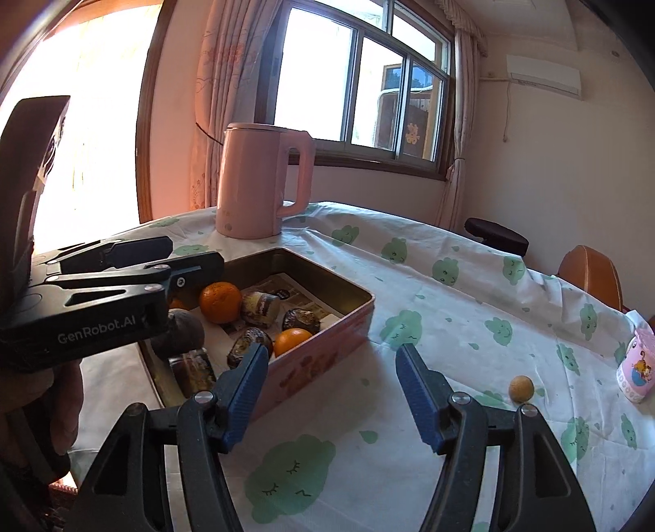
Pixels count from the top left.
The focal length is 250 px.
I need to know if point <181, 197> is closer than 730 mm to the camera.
no
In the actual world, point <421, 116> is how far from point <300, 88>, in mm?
1194 mm
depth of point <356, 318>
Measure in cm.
20.7 cm
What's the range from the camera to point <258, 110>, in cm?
93.2 cm
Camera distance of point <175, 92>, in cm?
65.1 cm
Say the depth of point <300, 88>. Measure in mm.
1060 mm
